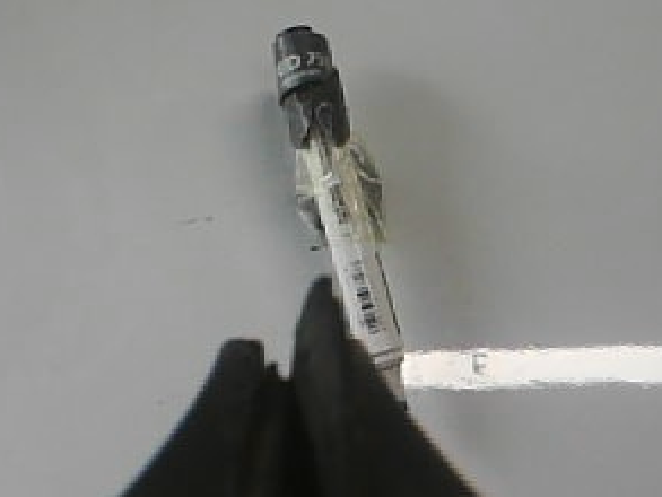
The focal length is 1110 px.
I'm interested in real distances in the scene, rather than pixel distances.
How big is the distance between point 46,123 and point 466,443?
17.9cm

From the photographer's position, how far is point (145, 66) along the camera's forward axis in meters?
0.39

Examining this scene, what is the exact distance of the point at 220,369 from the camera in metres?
0.10

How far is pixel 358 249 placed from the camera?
1.169 ft

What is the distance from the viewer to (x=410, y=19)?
397 mm

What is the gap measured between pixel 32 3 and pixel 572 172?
0.20 metres

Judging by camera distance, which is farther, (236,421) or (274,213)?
(274,213)

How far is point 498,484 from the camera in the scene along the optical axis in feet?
1.20

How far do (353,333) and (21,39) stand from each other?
159mm

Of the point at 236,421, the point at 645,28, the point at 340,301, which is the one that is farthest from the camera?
the point at 645,28

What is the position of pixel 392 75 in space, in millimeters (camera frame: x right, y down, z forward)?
(22, -61, 393)

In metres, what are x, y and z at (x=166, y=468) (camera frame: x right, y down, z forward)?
(-0.013, 0.017, 0.086)

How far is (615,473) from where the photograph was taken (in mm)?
369

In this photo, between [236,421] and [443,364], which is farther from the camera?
[443,364]

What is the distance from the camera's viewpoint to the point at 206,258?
377 millimetres

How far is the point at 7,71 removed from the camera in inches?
15.24

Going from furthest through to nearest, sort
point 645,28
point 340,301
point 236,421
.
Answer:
point 645,28, point 340,301, point 236,421

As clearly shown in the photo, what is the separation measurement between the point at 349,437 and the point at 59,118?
314 mm

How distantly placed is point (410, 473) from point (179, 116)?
1.025 ft

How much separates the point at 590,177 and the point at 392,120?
0.234ft

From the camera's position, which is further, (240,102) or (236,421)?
(240,102)

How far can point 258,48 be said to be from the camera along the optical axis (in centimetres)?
39.3

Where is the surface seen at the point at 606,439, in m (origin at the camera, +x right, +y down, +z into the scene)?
(0.089, 0.061, 0.371)
